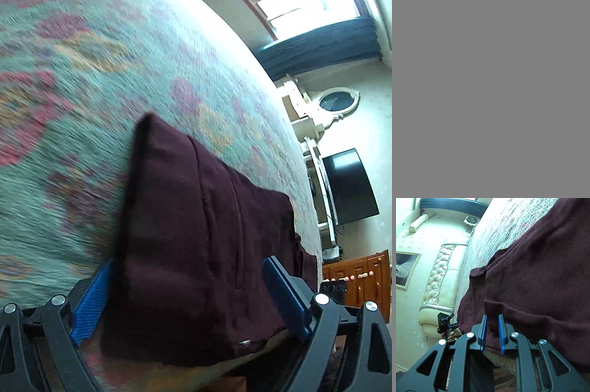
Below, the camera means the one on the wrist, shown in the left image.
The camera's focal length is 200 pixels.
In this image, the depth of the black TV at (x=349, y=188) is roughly 1.441 m.
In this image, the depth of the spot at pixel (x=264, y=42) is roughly 2.045 m.
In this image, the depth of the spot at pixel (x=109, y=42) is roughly 0.106 m.
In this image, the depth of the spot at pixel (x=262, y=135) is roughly 0.334 m.
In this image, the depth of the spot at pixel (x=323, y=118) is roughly 2.025 m.
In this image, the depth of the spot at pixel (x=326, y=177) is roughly 1.652 m.
